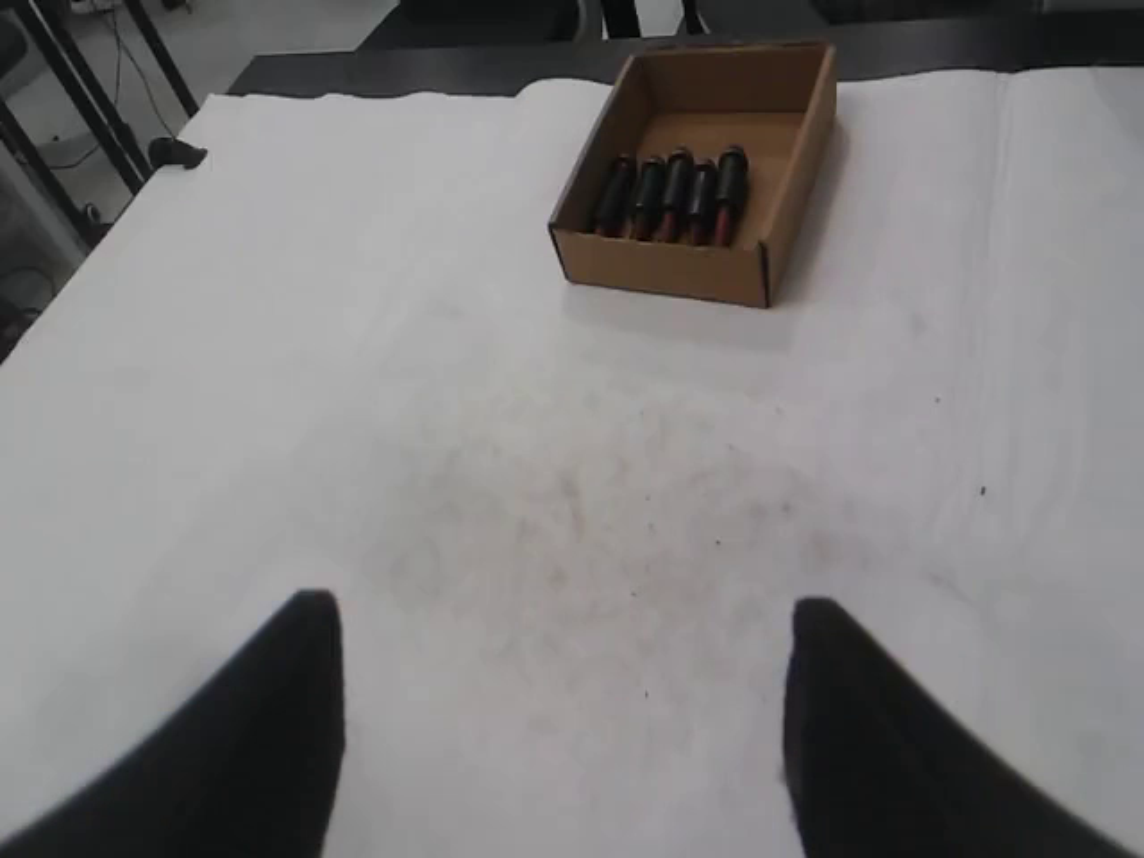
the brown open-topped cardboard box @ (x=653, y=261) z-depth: 18.4 inches
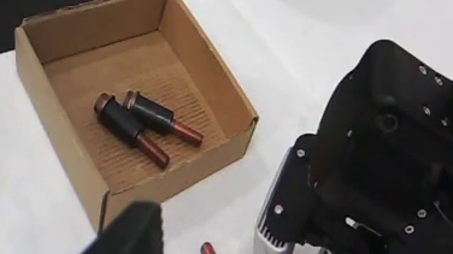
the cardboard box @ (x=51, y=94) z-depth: 16.1 inches
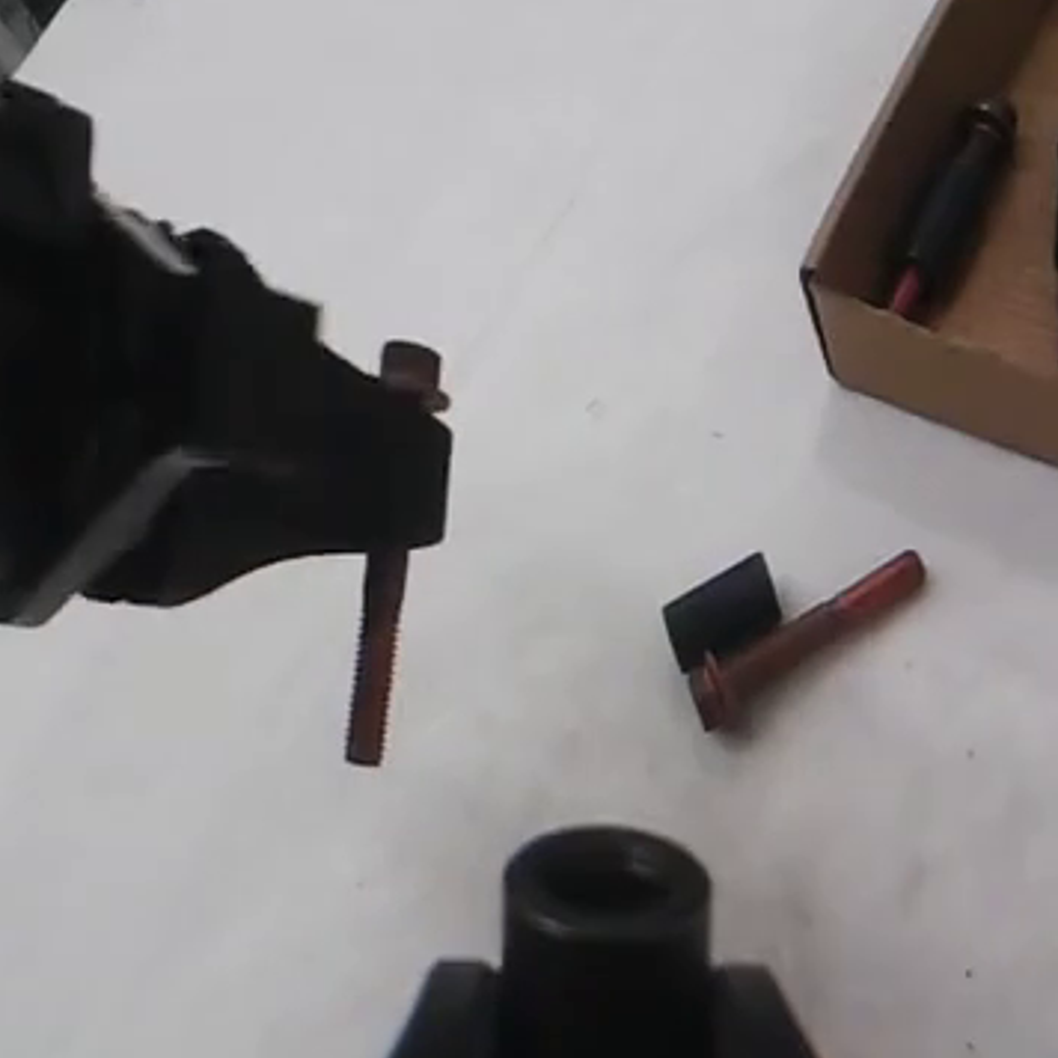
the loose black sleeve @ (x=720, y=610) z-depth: 14.6 inches
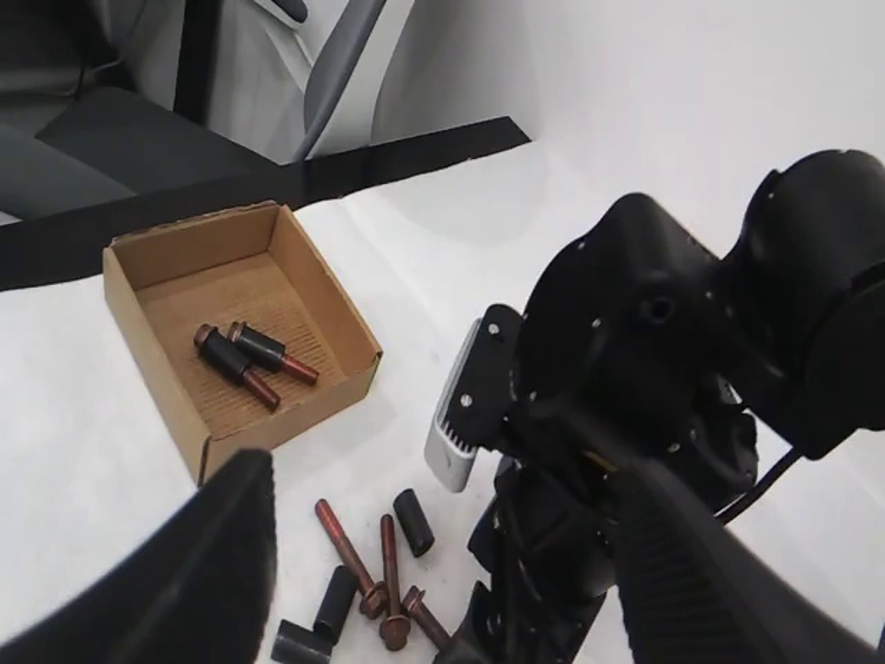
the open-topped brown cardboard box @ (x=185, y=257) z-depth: 18.8 inches
